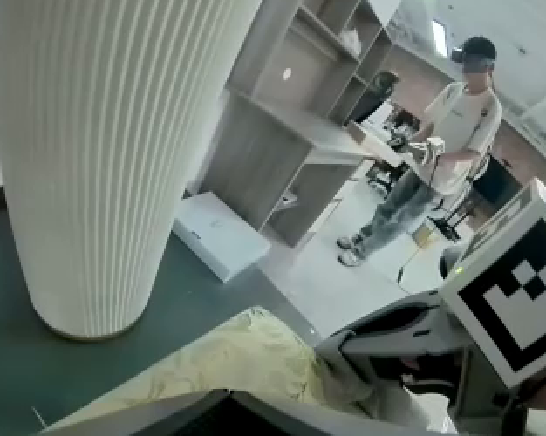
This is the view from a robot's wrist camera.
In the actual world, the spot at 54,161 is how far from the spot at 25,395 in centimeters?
Approximately 45.2 cm.

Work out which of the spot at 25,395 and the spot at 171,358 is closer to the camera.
The spot at 171,358.

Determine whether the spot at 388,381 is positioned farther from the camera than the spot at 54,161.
No.

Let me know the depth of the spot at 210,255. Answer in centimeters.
Approximately 77.5 cm.

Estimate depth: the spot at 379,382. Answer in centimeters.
Approximately 17.1 cm.

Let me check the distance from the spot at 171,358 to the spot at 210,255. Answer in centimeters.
Approximately 63.4 cm.

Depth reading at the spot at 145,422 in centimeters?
Approximately 6.2 cm.

